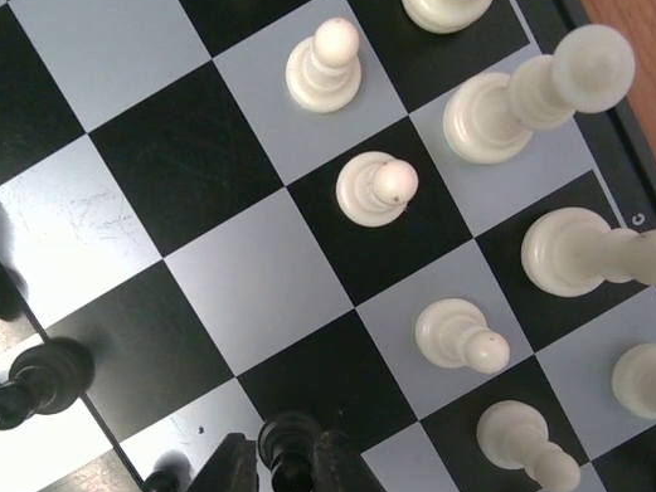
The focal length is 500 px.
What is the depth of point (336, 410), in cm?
11.5
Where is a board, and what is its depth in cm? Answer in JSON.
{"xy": [122, 145], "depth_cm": 10.7}
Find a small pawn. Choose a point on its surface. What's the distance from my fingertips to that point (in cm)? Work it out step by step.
Where the fingertips would meet: at (284, 456), depth ≈ 9.5 cm
Small pawn: at (511, 430), depth ≈ 10.9 cm
Forward = object depth − fingertip depth = 10.9 − 9.5 = 1.4 cm
Right of the fingertips ≈ 5.1 cm
Down from the fingertips ≈ -0.1 cm
Total distance = √(forward² + right² + down²) = √(1.4² + 5.1² + (-0.1)²) = 5.3 cm
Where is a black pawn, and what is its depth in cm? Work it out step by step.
Location: (49, 374)
Opposite edges: (24, 351), (46, 414)
Span in pixels = √((46 − 24)² + (414 − 351)²) = 67 px
Actual span ≈ 1.4 cm
Depth = focal length × actual span ÷ span in pixels = 500 × 1.4 ÷ 67 = 10.4 cm
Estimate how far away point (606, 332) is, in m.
0.116
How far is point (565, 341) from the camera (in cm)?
11.5
